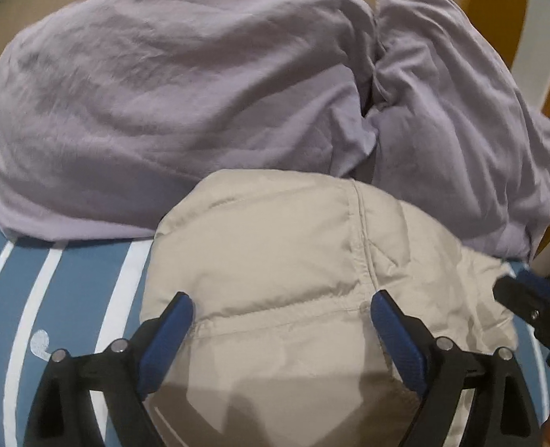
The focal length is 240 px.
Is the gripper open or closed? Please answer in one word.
Open
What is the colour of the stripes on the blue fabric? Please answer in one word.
White
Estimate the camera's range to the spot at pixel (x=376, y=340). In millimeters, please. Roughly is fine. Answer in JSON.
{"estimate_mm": 101}
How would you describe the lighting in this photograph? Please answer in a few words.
Soft, with faint shadows
